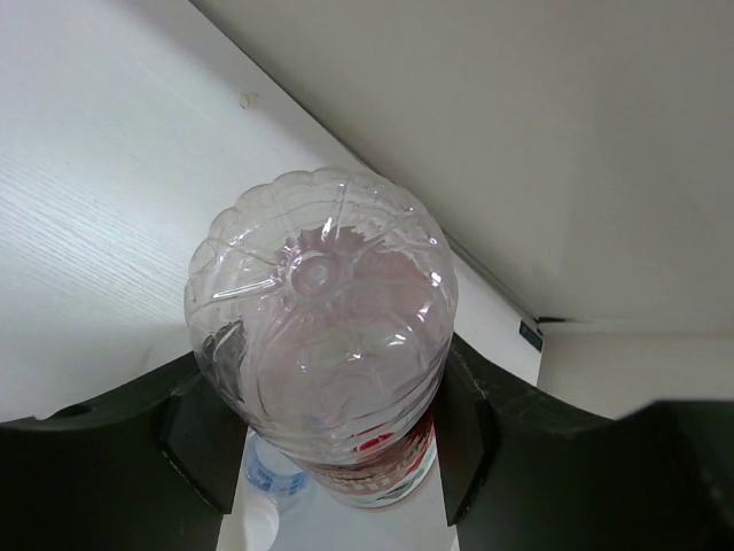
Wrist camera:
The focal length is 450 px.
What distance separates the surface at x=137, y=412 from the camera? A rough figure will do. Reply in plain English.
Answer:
From the lens, the surface at x=137, y=412 is about 7 cm away.
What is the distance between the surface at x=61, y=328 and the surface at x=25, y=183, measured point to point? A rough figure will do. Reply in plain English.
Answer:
Straight-line distance, the surface at x=61, y=328 to the surface at x=25, y=183: 14 cm.
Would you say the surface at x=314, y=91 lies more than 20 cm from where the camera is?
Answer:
yes
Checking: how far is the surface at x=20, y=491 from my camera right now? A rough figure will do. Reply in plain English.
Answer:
The depth of the surface at x=20, y=491 is 5 cm.
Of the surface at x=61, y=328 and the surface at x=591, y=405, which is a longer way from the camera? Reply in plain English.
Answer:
Of the two, the surface at x=61, y=328 and the surface at x=591, y=405, the farther is the surface at x=591, y=405.
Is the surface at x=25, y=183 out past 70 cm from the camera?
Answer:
no
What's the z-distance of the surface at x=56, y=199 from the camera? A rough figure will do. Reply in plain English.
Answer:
The camera is separated from the surface at x=56, y=199 by 42 cm.
